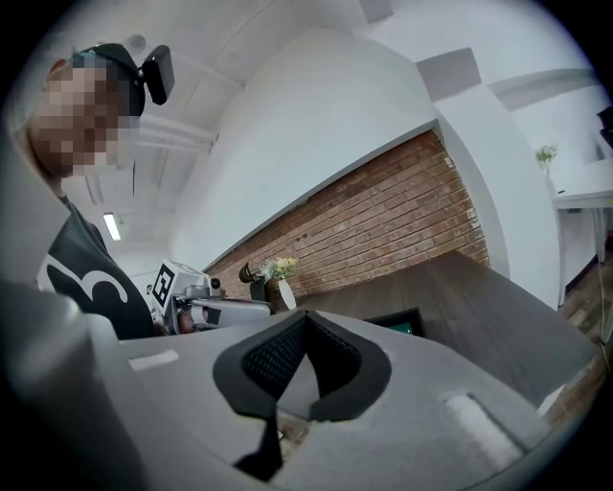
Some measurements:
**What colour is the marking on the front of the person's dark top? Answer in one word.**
White

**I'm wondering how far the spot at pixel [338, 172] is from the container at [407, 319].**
0.719 m

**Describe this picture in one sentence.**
A fisheye view past a gripper's black jaws shows a dark tabletop with flowers in a white vase, a brick wall section behind it, and a person in a dark top with headgear on the left holding another device.

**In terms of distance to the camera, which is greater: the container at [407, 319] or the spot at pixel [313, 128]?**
the spot at pixel [313, 128]

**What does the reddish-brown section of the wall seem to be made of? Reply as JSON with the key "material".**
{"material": "brick"}

